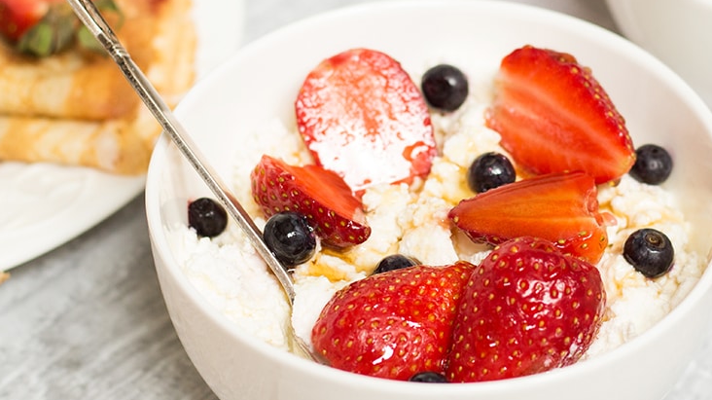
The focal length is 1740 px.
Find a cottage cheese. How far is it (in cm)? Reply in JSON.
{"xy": [426, 237], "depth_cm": 39.3}
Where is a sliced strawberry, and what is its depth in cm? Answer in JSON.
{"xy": [392, 322], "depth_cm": 35.9}
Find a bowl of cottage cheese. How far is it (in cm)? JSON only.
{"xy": [430, 236], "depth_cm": 39.3}
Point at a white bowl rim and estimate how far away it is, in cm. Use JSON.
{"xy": [476, 387], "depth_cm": 34.2}
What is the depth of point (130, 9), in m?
0.48
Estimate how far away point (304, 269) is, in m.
0.39
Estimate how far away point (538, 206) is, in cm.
38.7
